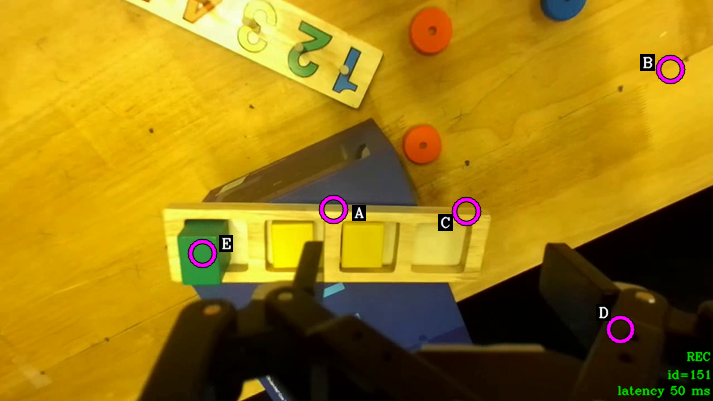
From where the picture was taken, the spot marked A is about 11 inches away.
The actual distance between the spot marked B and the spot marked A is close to 14 inches.
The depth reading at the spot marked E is 10 inches.
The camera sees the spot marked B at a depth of 15 inches.
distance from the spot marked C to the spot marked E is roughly 7 inches
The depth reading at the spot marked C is 11 inches.
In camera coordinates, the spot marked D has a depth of 4 inches.
